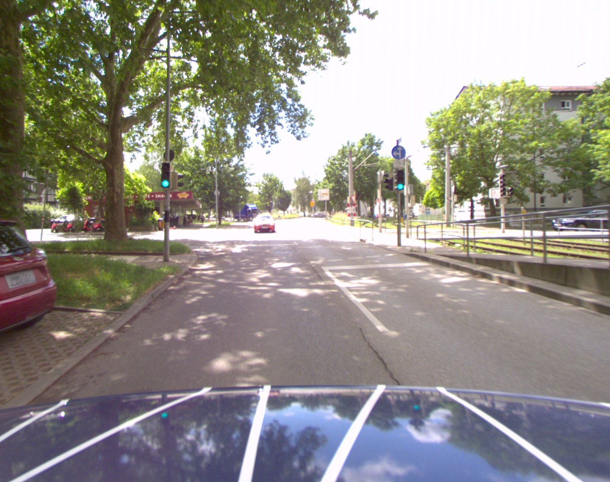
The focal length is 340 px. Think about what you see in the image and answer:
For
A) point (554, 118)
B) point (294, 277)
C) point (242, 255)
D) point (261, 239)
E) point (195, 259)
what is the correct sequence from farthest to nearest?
point (554, 118) → point (261, 239) → point (242, 255) → point (195, 259) → point (294, 277)

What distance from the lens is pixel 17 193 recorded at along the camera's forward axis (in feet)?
18.5

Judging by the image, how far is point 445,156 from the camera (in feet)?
117

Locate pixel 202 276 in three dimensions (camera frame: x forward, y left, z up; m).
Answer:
(9.20, 2.90, -0.98)

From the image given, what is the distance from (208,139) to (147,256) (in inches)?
483

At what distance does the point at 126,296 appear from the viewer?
233 inches

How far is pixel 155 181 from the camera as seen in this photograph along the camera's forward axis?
68.6m

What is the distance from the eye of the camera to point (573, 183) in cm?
3599

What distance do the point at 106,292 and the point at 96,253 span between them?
6654mm

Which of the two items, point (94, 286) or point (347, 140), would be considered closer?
point (94, 286)

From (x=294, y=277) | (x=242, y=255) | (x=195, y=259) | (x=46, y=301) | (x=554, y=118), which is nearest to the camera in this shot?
(x=46, y=301)

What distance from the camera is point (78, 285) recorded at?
6.22 metres

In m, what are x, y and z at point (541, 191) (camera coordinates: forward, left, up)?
(35.11, -22.44, 4.90)

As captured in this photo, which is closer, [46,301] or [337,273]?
[46,301]

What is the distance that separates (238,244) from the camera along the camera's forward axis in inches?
705

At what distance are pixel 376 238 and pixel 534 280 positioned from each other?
12466mm

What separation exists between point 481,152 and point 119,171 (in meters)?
29.0

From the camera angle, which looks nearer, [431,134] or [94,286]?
[94,286]

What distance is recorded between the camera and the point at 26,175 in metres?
6.00

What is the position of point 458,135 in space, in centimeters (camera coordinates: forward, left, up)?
(3329, -1426, 1009)

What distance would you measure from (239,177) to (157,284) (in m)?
35.1

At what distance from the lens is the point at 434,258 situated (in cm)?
1131

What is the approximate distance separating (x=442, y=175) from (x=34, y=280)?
3900 cm
